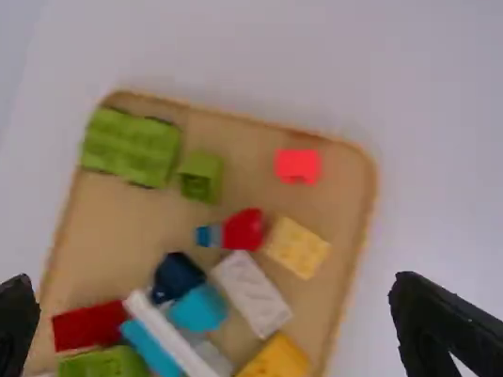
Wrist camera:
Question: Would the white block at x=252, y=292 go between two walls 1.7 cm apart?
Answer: no

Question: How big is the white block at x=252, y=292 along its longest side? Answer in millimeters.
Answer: 67 mm

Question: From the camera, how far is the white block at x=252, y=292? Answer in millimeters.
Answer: 288 mm

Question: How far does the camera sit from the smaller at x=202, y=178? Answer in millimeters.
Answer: 304 mm

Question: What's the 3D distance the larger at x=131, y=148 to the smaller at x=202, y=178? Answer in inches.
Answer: 2.9 in

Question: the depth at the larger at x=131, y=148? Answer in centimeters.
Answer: 32.8 cm

